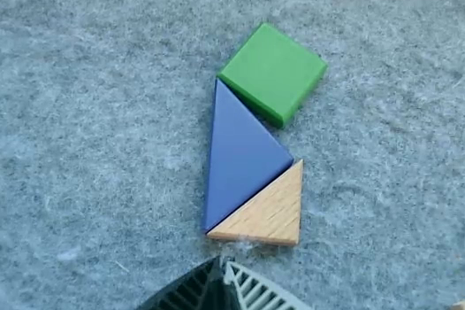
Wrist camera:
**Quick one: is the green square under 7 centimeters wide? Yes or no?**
Yes

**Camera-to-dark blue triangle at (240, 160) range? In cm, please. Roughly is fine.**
About 15 centimeters

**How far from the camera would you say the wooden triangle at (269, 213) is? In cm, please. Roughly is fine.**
About 15 centimeters

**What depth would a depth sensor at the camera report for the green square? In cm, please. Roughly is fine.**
About 16 centimeters

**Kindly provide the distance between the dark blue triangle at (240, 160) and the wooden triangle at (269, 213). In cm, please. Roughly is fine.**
About 2 centimeters

